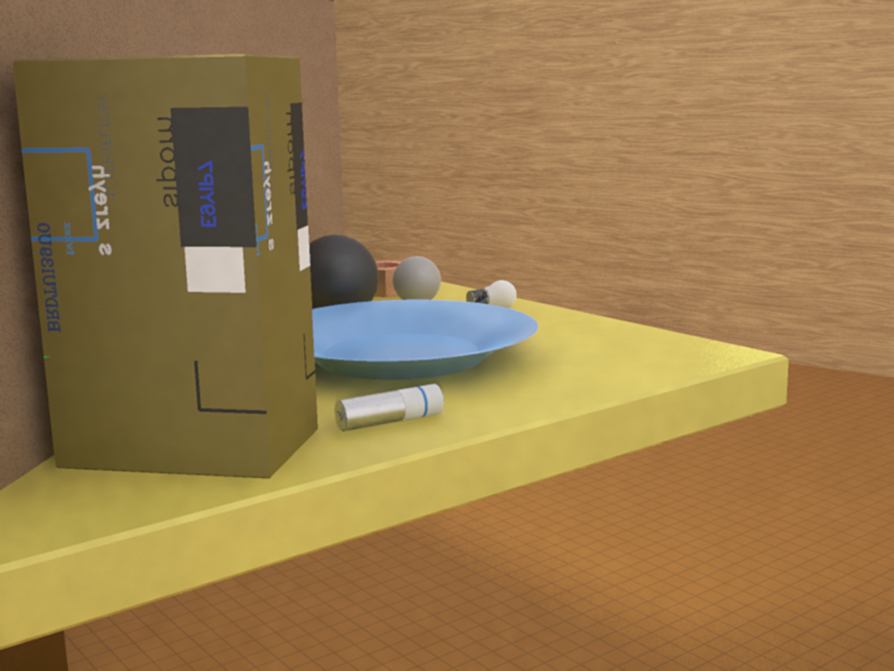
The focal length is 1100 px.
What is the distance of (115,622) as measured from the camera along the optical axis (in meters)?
2.198

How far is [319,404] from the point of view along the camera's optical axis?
54.3 cm

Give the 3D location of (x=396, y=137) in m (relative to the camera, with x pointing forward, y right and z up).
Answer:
(4.925, -0.227, 0.884)

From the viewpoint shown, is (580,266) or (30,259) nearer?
(30,259)

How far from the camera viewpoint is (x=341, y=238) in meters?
0.717

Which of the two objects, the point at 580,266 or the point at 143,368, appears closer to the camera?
the point at 143,368

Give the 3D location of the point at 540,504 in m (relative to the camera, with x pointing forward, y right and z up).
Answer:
(2.755, 0.234, -0.423)

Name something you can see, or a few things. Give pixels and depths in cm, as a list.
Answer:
- plate (413, 336): 66.4 cm
- battery (388, 407): 50.4 cm

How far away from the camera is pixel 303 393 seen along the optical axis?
1.575ft

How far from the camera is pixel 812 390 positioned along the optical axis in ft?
12.127

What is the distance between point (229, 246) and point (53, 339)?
0.087 m

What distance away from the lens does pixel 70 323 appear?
1.454ft

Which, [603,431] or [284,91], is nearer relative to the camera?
[284,91]

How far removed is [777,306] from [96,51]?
377.5 centimetres

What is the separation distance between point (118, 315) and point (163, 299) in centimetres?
2.1

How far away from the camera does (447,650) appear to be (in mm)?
2063

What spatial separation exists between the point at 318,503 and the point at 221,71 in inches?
6.73

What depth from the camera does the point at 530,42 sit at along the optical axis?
4425 mm
